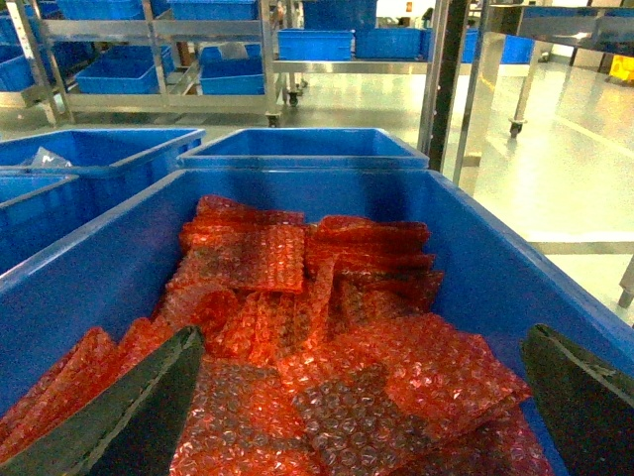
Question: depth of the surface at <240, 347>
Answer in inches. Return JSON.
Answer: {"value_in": 11.9}

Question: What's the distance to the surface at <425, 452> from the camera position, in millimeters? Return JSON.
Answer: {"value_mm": 218}

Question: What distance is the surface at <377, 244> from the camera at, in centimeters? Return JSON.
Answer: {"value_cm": 45.9}

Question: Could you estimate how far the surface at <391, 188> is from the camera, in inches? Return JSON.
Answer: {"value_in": 21.4}

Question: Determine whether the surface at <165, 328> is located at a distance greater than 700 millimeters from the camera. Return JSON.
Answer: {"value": false}

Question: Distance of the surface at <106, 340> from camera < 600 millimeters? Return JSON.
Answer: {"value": true}

